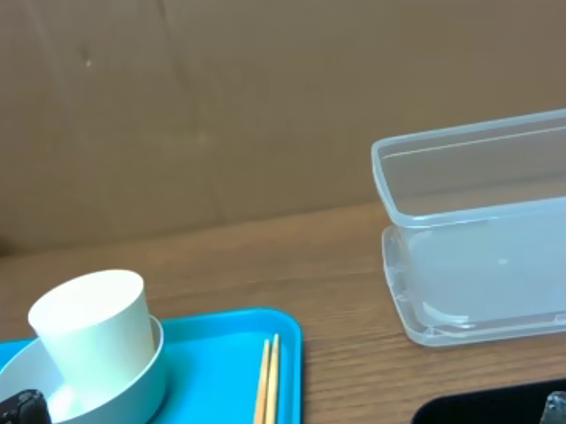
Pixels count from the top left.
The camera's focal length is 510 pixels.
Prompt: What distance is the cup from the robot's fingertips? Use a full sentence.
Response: From the fingertips, the distance to the cup comes to 0.283 m.

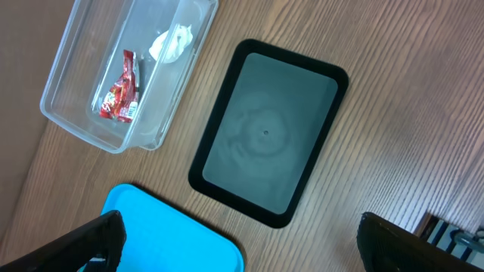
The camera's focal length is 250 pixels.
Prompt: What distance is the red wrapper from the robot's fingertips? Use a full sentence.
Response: From the fingertips, the distance to the red wrapper comes to 0.435 m.

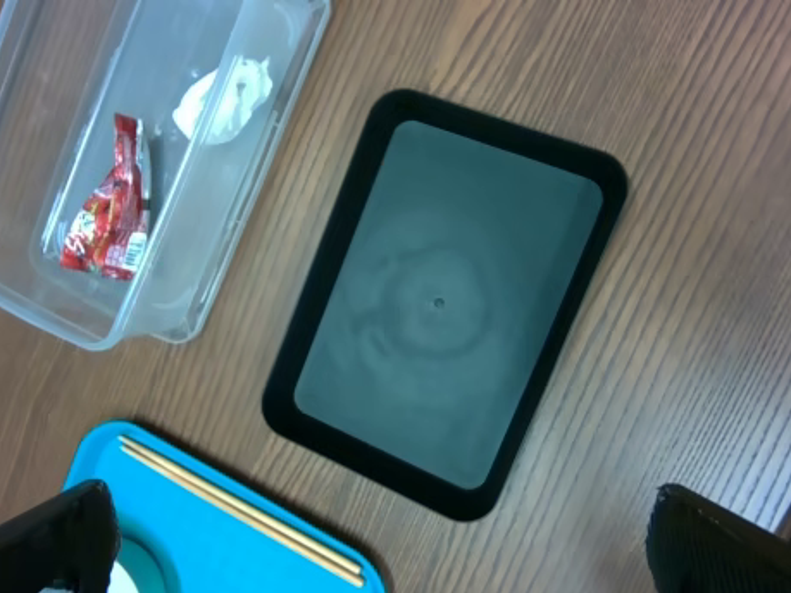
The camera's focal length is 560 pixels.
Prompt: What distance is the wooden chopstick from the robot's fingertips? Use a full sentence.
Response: From the fingertips, the distance to the wooden chopstick comes to 0.403 m.

